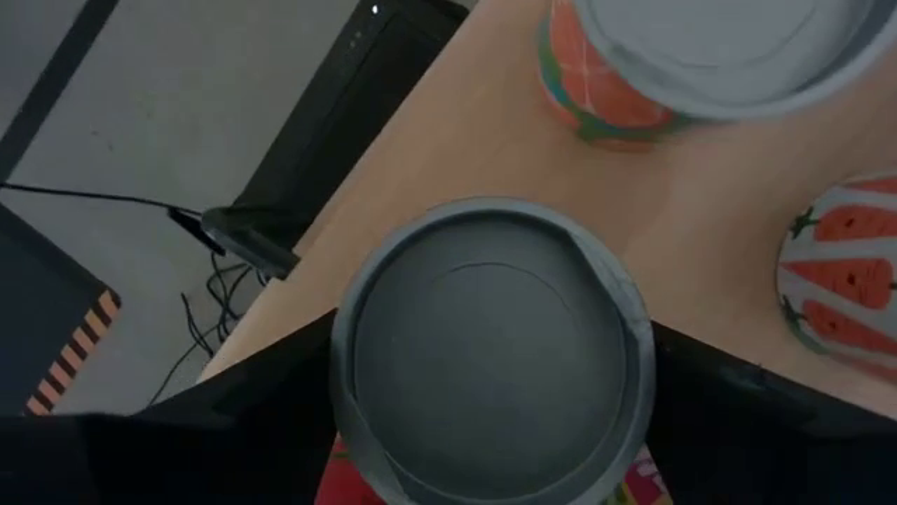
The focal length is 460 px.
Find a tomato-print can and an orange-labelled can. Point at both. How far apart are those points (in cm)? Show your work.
Tomato-print can: pixel (848, 281), depth ~ 11.4 cm
Orange-labelled can: pixel (615, 97), depth ~ 9.7 cm
Gap in the image plane ~ 7.7 cm
Depth gap = 11.4 - 9.7 = 1.7 cm
Distance = sqrt(gap in the image plane**2 + depth gap**2) = sqrt(7.7**2 + 1.7**2) = 7.9 cm
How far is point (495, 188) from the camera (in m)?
0.135
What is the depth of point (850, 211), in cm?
12.0
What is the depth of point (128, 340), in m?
1.176
